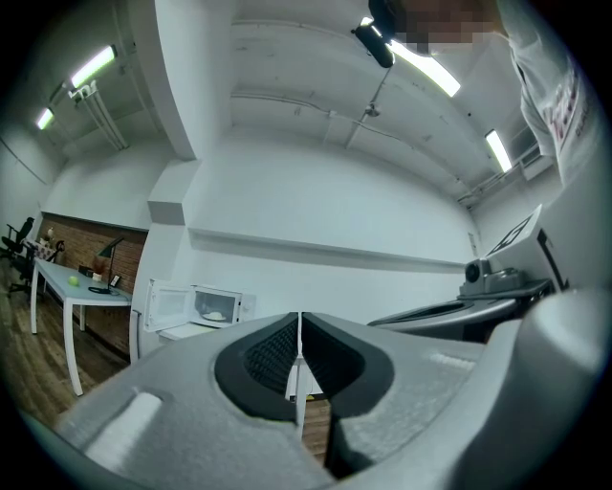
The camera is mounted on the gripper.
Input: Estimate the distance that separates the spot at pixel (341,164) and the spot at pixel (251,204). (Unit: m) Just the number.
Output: 1.31
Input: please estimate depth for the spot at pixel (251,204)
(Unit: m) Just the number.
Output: 1.29
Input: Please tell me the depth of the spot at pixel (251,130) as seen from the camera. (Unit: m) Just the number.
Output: 1.66
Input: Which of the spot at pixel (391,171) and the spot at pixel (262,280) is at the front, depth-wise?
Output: spot at pixel (262,280)
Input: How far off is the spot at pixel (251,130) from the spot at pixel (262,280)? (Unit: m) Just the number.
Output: 2.00
